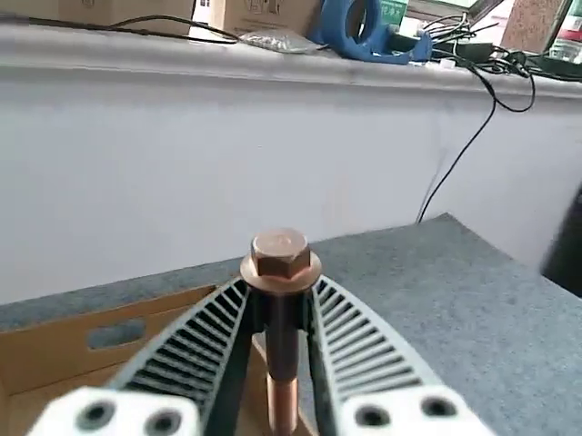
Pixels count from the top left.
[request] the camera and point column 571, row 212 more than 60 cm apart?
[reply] Yep
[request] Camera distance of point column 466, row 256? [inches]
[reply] Approx. 25.7 in
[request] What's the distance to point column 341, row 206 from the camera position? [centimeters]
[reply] Approx. 61.8 cm
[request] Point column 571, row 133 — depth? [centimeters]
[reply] Approx. 90.7 cm
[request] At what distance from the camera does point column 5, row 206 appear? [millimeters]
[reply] Approx. 376 mm
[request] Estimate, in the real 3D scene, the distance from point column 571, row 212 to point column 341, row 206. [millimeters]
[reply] Approx. 832 mm
